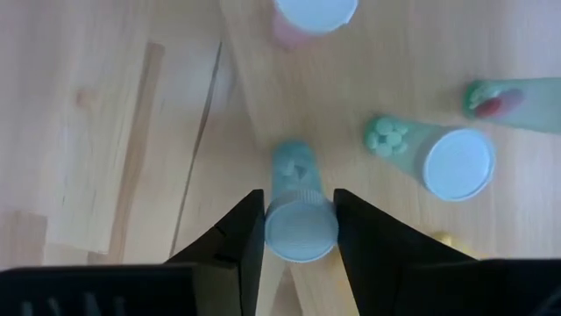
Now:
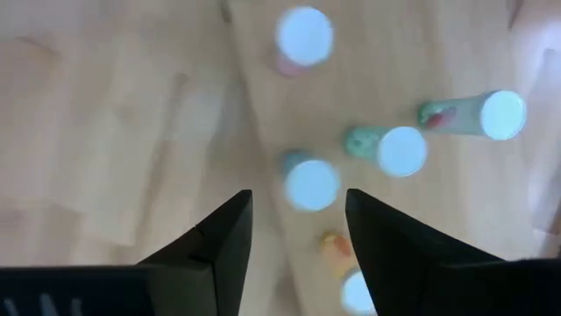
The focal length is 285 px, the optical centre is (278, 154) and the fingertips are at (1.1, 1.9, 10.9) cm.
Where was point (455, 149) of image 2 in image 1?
[510, 143]
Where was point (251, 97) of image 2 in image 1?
[240, 77]
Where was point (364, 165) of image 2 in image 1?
[389, 166]
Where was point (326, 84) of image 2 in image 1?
[343, 59]
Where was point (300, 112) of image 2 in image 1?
[306, 97]
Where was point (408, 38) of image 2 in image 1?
out of view
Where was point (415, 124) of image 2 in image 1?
[460, 111]
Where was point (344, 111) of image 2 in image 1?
[365, 93]
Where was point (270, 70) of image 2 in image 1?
[265, 41]
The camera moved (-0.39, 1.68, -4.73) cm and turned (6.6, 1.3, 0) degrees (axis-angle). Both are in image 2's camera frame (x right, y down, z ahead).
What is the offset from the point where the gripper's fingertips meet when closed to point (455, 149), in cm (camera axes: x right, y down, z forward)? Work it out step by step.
In image 1: (510, 143)
Lens distortion: small
With the camera's turn undone = (510, 143) rotated by (-6.6, -1.3, 0) degrees = (500, 176)
Disparity in x = 500 - 455 = 45 px
Pixels from centre = 500 - 278 = 222 px
Depth = (focal length * move right - pixels from centre * move ahead) / disparity = (285 * (-0.39) - 222 * (-4.73)) / 45 = (-111.15 - (-1050.06)) / 45 = 938.91 / 45 = 20.9 cm
Right of the camera = (x - centre x) * depth / focal length = (455 - 278) * 20.9 / 285 = 13.0 cm
Down from the camera = (y - centre y) * depth / focal length = (149 - 154) * 20.9 / 285 = -0.4 cm
From the fingertips = (right, down, depth) - fingertips = (13.0, -0.4, 20.9) - (1.1, 1.9, 10.9) = (11.9, -2.3, 10.0) cm
Would the fingertips close on that exact spot? no
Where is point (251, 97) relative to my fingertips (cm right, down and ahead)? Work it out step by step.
In image 1: (240, 77)
Lens distortion: small
With the camera's turn undone = (240, 77) rotated by (-6.6, -1.3, 0) degrees = (234, 111)
Disparity in x = 234 - 251 = -17 px
Pixels from centre = 234 - 278 = -44 px
Depth = (focal length * move right - pixels from centre * move ahead) / disparity = (285 * (-0.39) - (-44) * (-4.73)) / (-17) = (-111.15 - 208.12) / (-17) = -319.27 / (-17) = 18.8 cm
Right of the camera = (x - centre x) * depth / focal length = (251 - 278) * 18.8 / 285 = -1.8 cm
Down from the camera = (y - centre y) * depth / focal length = (97 - 154) * 18.8 / 285 = -3.8 cm
From the fingertips = (right, down, depth) - fingertips = (-1.8, -3.8, 18.8) - (1.1, 1.9, 10.9) = (-2.9, -5.7, 7.9) cm
Would the fingertips close on that exact spot? no
